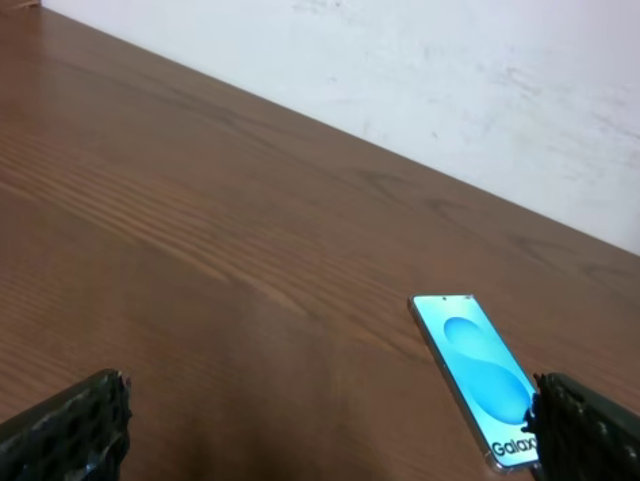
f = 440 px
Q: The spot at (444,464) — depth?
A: 10.5 inches.
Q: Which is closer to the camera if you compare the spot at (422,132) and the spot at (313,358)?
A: The spot at (313,358) is nearer the lens.
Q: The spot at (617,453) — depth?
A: I'd estimate 2.7 inches.
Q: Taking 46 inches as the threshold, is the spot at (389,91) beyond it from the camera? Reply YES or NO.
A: NO.
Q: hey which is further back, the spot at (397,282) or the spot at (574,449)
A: The spot at (397,282) is the more distant one.
